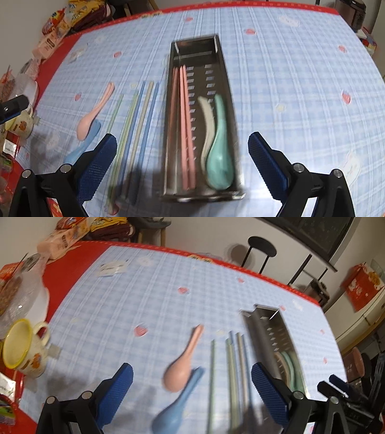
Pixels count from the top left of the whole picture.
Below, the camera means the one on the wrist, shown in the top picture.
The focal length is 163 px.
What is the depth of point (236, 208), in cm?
16.0
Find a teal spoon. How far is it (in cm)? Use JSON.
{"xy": [220, 157], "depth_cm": 19.5}
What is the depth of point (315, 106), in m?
0.206
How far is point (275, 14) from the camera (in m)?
0.378
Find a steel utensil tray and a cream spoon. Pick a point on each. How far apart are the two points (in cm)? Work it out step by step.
Steel utensil tray: pixel (224, 69), depth ≈ 25.1 cm
Cream spoon: pixel (207, 120), depth ≈ 22.9 cm
Offset across the image ≈ 8.1 cm
Depth offset = 25.1 - 22.9 = 2.2 cm
Straight-line distance = √(offset across the image² + depth offset²) = √(8.1² + 2.2²) = 8.4 cm
